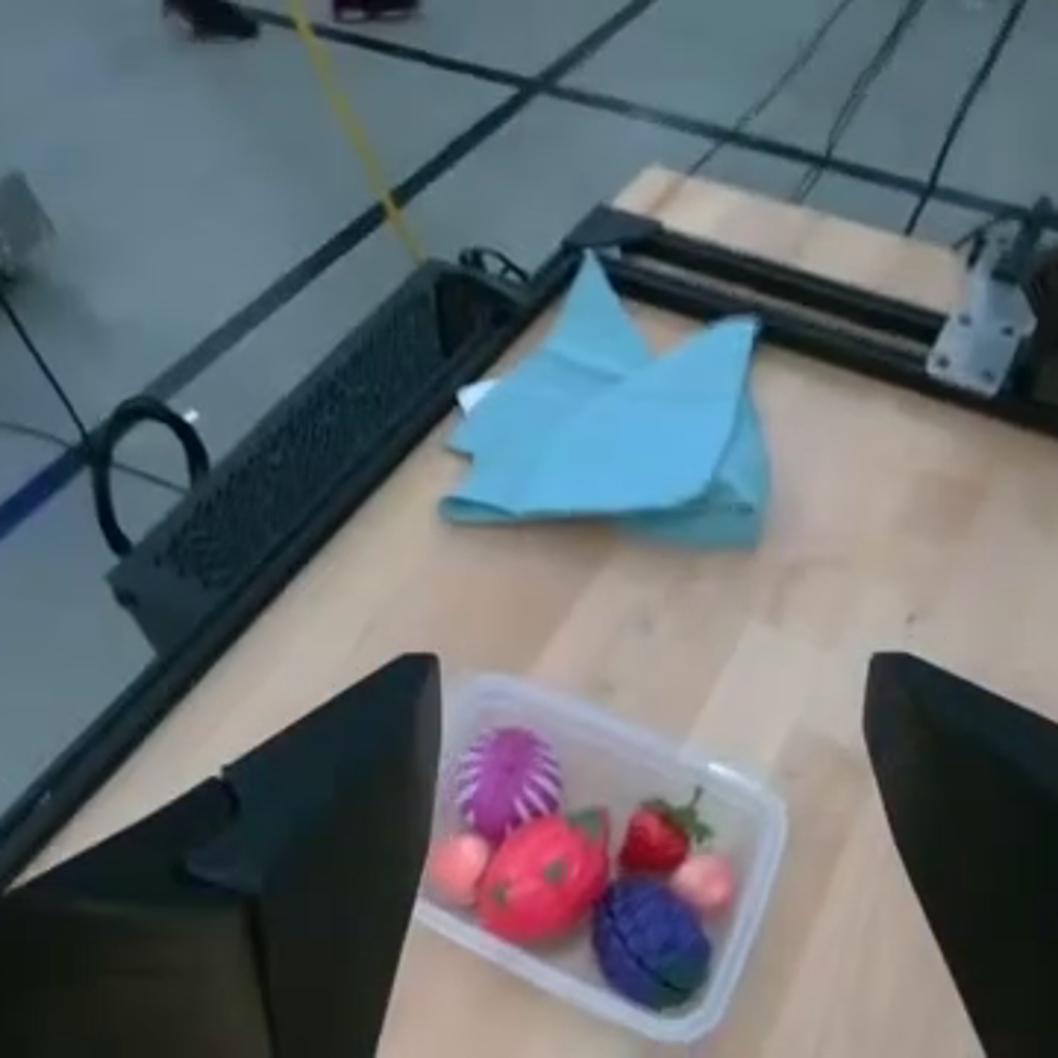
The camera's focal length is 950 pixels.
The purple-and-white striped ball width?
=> Approximately 52 mm.
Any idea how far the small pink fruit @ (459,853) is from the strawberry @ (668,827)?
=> Approximately 99 mm.
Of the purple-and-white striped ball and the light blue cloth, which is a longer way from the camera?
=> The light blue cloth.
